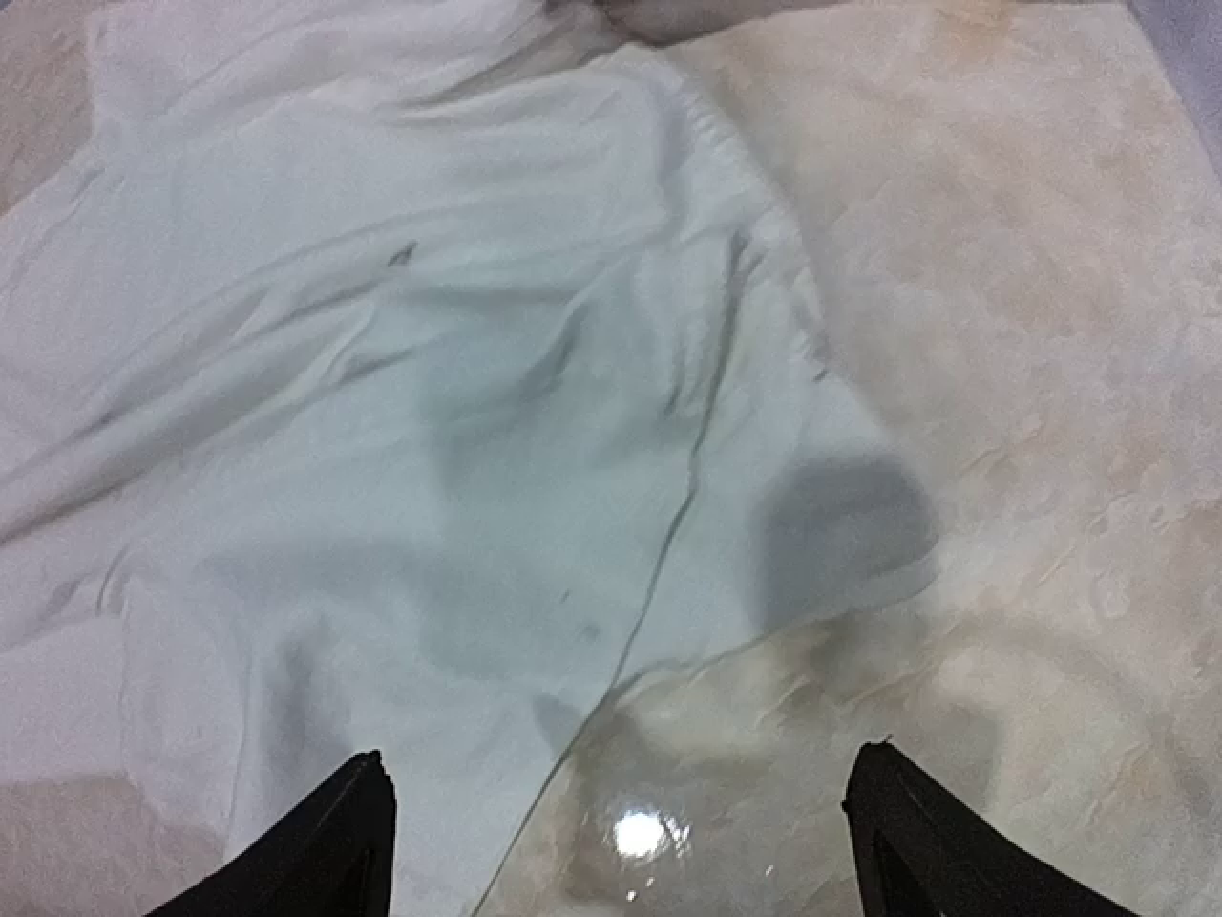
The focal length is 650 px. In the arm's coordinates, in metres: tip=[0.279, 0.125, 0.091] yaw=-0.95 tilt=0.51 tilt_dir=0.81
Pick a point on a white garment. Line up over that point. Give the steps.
White garment: pixel (417, 392)
Spot straight below the gripper: (650, 667)
Offset right in the image: about -0.067 m
Offset up in the image: about 0.079 m
Image right, in the arm's axes = (cos(yaw), sin(yaw)) = (cos(-0.95), sin(-0.95)) = (0.582, -0.813)
Image up, in the arm's axes = (-sin(yaw), cos(yaw)) = (0.813, 0.582)
Move = offset right * image right + offset up * image up = -0.067 * (0.582, -0.813) + 0.079 * (0.813, 0.582) = (0.025, 0.100) m
New position = tip + move = (0.279, 0.125) + (0.025, 0.100) = (0.304, 0.225) m
Length of the move = sqrt(0.025^2 + 0.100^2) = 0.103 m
Lined up to begin with (within 0.02 m)? 0.103 >= 0.02, so no
